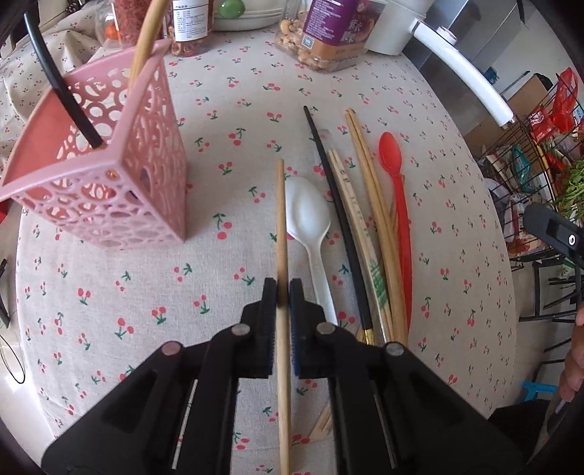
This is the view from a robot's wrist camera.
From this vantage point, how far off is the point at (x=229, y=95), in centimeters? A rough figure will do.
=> 18 cm
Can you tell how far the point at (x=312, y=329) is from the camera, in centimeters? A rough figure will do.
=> 8 cm
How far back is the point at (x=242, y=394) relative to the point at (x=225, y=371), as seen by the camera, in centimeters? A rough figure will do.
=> 6 cm
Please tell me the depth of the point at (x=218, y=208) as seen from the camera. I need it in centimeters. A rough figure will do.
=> 15 cm
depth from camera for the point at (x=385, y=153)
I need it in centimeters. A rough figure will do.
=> 19 cm
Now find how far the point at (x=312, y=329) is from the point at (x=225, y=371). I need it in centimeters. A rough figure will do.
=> 4 cm
